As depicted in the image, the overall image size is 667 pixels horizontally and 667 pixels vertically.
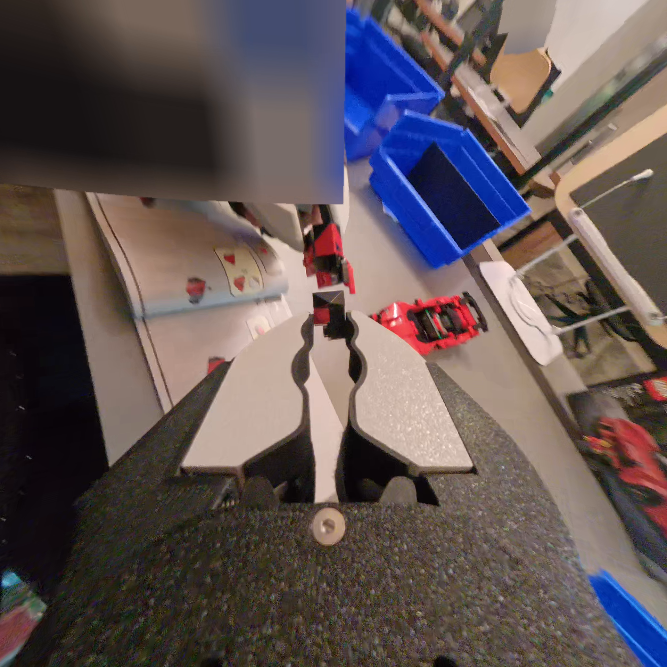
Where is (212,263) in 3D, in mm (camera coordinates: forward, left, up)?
(228, 99, 57)

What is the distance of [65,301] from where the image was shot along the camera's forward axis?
28.7cm

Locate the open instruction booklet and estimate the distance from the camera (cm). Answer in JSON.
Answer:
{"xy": [202, 260], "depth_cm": 22.5}

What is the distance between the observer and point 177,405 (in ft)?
0.256

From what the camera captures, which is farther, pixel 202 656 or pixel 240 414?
pixel 240 414

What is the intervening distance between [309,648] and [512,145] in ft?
6.904

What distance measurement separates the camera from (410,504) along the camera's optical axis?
5.4 cm

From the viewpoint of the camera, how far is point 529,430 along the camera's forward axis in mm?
406

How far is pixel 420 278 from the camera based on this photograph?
1.416 feet

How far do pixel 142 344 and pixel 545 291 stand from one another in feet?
11.604

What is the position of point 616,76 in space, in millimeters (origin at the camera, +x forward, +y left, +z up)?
(3695, -3736, 3397)

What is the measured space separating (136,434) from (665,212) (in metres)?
0.690

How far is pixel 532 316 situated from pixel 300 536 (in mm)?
670

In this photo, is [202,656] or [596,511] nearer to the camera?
[202,656]

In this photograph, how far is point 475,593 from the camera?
43mm

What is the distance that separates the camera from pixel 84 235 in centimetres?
21.2

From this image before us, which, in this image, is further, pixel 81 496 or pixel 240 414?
pixel 81 496

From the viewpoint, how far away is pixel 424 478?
0.062 metres

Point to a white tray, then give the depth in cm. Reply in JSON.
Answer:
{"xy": [519, 310], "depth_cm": 55.8}
